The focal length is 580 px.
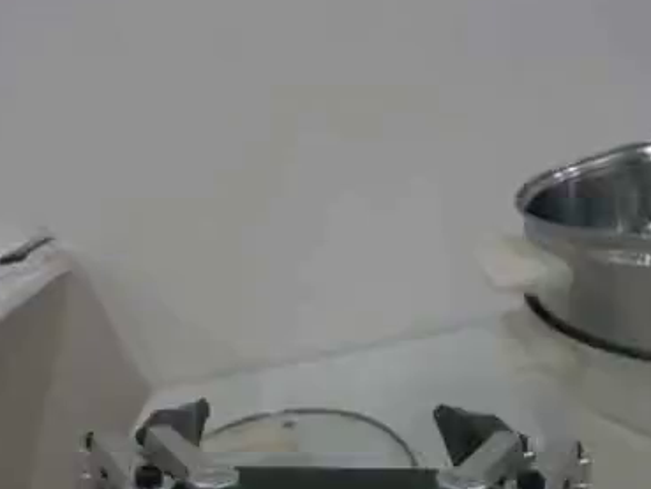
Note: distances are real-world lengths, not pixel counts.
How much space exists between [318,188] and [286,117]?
9.4 centimetres

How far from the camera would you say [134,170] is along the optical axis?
729 mm

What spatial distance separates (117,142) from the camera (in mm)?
720

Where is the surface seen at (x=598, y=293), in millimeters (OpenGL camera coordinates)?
(159, -29, -347)

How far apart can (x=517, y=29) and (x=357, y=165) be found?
236mm

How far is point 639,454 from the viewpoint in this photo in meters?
0.374

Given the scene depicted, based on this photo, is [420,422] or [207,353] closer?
[420,422]

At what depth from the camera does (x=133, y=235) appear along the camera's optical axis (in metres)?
0.750

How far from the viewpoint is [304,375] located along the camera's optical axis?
29.00 inches

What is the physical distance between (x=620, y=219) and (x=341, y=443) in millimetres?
333

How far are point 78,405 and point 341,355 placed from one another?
1.283 feet

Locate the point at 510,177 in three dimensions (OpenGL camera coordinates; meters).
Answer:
(0.224, 0.081, -0.723)

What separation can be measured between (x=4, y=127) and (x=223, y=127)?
0.917 ft

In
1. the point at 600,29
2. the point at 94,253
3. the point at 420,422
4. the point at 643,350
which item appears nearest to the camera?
the point at 643,350

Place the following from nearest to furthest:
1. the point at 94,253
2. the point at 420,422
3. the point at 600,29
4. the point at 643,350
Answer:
1. the point at 643,350
2. the point at 420,422
3. the point at 600,29
4. the point at 94,253

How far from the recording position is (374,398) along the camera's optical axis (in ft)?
2.131

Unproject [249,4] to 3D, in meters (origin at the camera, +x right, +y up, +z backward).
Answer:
(-0.089, 0.277, -0.679)

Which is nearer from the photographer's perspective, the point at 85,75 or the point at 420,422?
the point at 420,422

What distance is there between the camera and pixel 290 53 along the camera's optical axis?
2.272 feet

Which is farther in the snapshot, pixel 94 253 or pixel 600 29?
pixel 94 253

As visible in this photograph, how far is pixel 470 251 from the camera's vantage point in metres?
0.748

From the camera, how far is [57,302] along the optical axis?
0.774 meters

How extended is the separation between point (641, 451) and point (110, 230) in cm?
63.0
